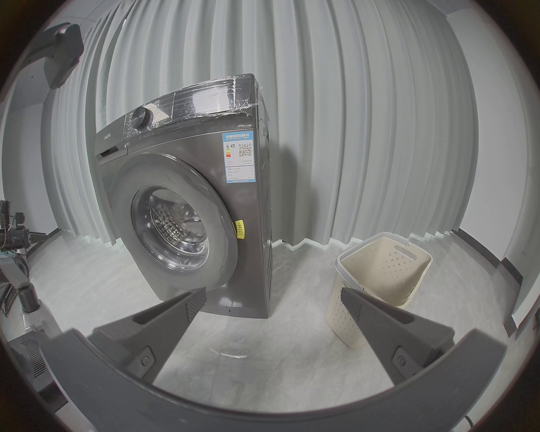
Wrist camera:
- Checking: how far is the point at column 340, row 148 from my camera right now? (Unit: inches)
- 30.4 in
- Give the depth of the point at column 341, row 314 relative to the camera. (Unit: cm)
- 42.8 cm
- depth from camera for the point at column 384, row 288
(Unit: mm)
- 568 mm
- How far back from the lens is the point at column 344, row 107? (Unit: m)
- 0.658 m
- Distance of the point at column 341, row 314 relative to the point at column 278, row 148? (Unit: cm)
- 86.1 cm
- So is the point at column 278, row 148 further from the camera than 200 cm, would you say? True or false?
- false
